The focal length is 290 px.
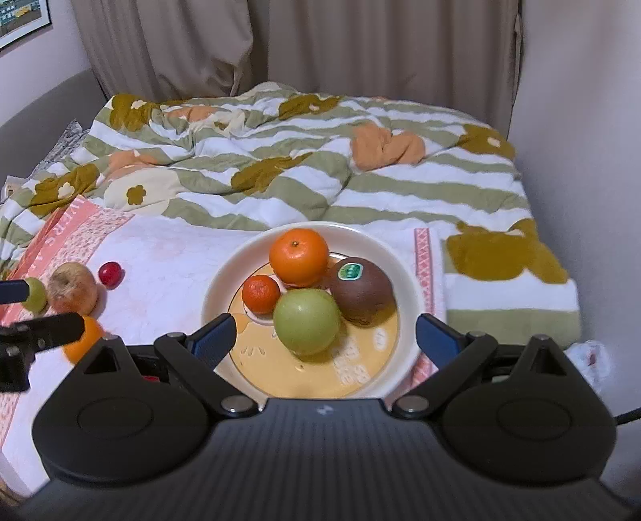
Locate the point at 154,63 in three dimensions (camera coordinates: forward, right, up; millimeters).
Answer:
(1089, -827, 896)

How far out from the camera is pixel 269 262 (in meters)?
0.314

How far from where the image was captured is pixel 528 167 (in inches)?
34.06

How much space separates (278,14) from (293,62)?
0.819ft

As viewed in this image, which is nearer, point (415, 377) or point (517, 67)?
point (415, 377)

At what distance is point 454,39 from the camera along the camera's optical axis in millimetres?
931

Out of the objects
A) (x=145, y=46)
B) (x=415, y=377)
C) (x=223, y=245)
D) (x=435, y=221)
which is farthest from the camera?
(x=145, y=46)

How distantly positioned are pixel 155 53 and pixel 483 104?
5.126 feet

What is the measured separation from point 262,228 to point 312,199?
0.136 m

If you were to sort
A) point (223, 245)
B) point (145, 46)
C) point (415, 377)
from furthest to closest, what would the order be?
1. point (145, 46)
2. point (223, 245)
3. point (415, 377)

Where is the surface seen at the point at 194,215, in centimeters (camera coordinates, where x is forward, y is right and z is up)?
(67.8, -31.1, 7.4)

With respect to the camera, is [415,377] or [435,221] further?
[435,221]

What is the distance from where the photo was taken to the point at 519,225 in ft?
1.711

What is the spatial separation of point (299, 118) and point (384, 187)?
18.31 inches

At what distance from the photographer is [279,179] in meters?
0.660

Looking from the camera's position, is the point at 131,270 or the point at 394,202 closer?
the point at 131,270

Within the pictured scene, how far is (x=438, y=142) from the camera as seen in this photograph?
80.5cm

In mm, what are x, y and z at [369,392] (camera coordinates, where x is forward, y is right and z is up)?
(205, 35, -110)

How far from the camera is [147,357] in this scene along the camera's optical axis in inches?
3.13

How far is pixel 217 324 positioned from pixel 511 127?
1303mm

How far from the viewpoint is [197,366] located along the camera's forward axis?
2.84 inches

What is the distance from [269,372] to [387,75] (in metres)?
1.269

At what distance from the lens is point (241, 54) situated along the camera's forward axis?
1022 millimetres
